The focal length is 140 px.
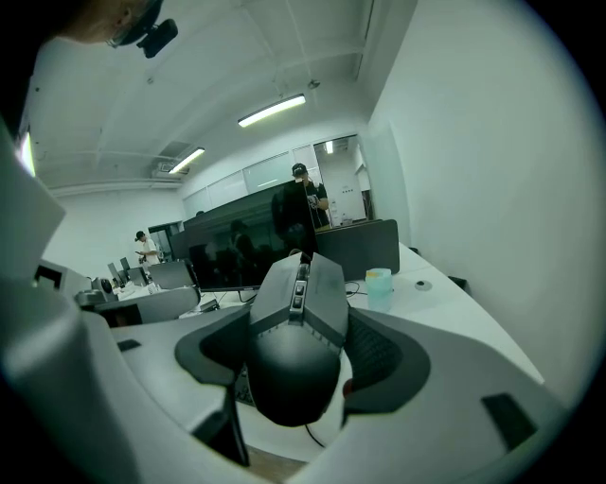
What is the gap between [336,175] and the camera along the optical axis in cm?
264.5

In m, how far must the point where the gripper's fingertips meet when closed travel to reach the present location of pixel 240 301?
0.609

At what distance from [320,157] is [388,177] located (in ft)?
4.366

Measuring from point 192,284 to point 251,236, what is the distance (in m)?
0.745

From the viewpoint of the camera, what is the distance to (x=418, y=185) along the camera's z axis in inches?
53.08

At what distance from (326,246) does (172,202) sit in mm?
5014

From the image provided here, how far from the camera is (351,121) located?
2166 millimetres

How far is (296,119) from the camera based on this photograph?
2354 millimetres

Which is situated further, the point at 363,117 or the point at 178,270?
the point at 363,117

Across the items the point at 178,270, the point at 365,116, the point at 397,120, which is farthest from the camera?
the point at 365,116

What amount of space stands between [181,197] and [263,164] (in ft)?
9.645

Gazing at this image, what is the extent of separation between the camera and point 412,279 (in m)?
0.487

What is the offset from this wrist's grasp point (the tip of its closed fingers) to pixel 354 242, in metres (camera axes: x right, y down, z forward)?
(0.208, -0.042, 0.431)

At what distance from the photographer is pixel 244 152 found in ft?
8.961

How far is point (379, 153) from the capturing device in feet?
6.785

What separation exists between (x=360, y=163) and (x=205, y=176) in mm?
3650

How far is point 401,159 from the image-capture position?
1494 mm

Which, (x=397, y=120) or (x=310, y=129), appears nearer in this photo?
(x=397, y=120)

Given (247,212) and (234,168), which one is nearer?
(247,212)

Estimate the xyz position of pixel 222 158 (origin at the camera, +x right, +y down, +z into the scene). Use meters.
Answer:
(-1.888, -1.924, 2.857)

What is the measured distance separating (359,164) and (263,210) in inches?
107.07

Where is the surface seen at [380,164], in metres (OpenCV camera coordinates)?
(1.363, -1.339, 2.178)

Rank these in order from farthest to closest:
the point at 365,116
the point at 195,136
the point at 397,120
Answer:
the point at 195,136, the point at 365,116, the point at 397,120

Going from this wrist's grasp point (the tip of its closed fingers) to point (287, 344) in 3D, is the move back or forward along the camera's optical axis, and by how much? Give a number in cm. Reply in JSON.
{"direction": "back", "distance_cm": 4.6}

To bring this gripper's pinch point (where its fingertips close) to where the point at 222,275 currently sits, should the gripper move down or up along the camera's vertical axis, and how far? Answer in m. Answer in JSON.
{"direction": "down", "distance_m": 0.101}

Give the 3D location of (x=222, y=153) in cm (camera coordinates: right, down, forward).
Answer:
(-188.7, -203.5, 282.3)

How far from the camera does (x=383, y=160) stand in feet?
6.636
